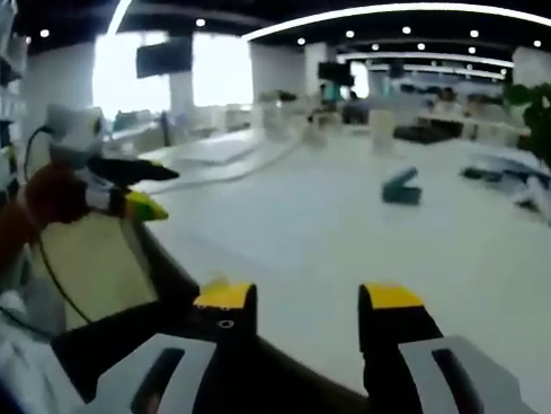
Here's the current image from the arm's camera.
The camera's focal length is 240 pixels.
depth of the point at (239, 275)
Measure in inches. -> 9.5
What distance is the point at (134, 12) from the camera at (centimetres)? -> 257.5
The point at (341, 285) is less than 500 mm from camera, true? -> Yes
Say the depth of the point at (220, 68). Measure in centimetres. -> 447.1
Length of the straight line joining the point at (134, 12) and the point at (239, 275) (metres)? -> 4.756
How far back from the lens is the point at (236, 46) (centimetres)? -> 451.8
